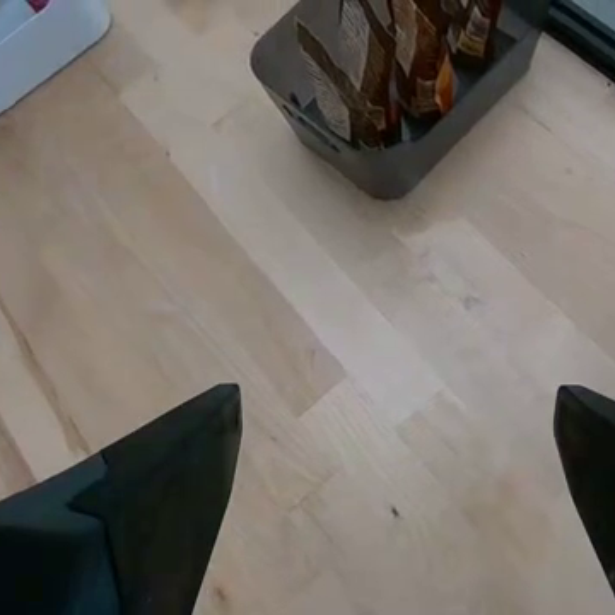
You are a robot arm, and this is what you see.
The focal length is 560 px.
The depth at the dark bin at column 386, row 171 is 37.9 cm.
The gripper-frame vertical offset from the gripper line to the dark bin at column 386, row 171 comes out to 1.2 cm up.
